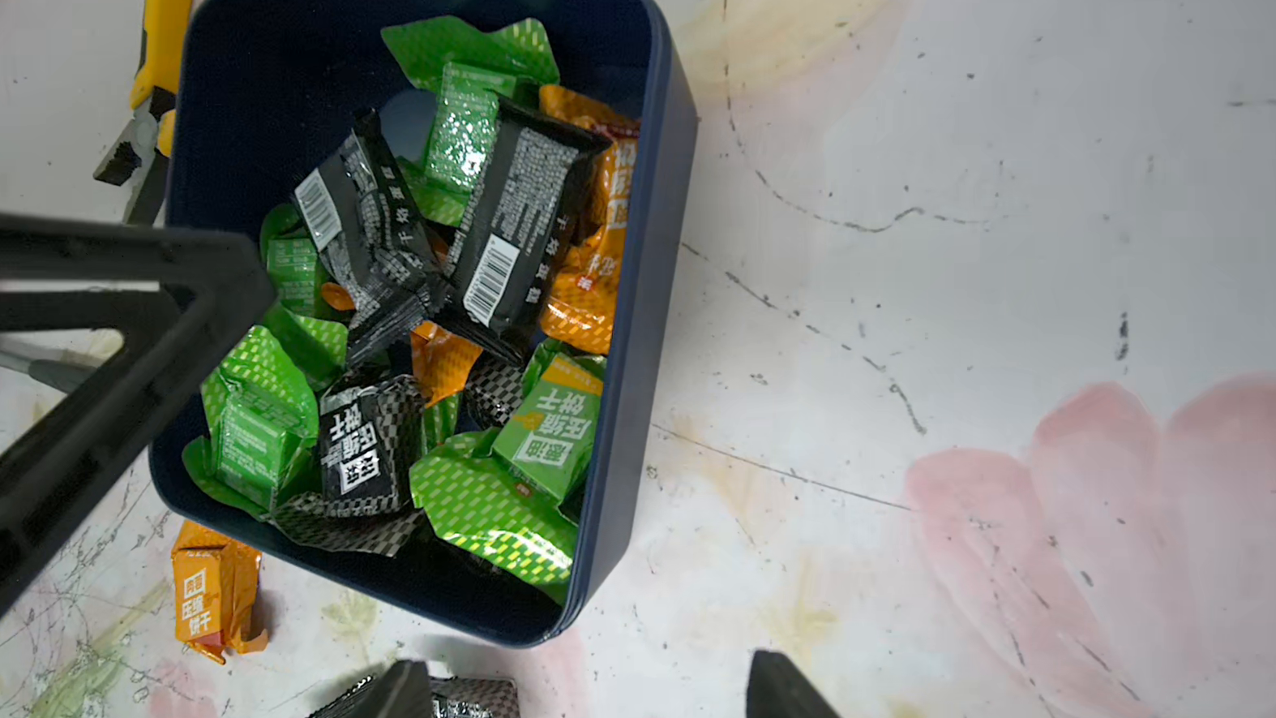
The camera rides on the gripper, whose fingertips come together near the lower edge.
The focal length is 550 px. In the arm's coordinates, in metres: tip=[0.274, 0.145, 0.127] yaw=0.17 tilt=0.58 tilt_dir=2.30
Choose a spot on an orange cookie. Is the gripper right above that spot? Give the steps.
Orange cookie: pixel (214, 599)
Where the gripper would land: (687, 532)
Gap right in the image ≈ -0.222 m
Gap up in the image ≈ -0.046 m
Image right, in the arm's axes = (cos(yaw), sin(yaw)) = (cos(0.17), sin(0.17)) = (0.986, 0.169)
Image up, in the arm's axes = (-sin(yaw), cos(yaw)) = (-0.169, 0.986)
Move = gap right * image right + gap up * image up = -0.222 * (0.986, 0.169) + (-0.046) * (-0.169, 0.986) = (-0.211, -0.083) m
New position = tip + move = (0.274, 0.145) + (-0.211, -0.083) = (0.063, 0.062) m
Distance to move = sqrt((-0.211)^2 + (-0.083)^2) = 0.227 m
Lined up (within 0.02 m)? 0.227 >= 0.02, so no
